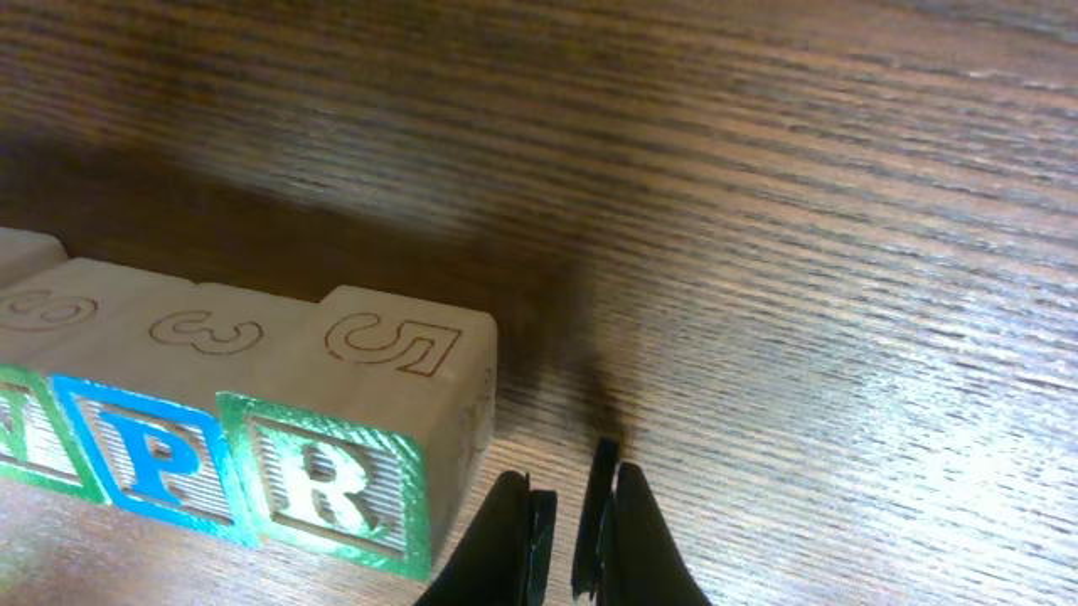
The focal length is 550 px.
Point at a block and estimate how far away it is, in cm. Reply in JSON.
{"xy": [357, 419], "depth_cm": 7.0}
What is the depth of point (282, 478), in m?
0.08
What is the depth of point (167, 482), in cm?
8.6
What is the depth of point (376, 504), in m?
0.08
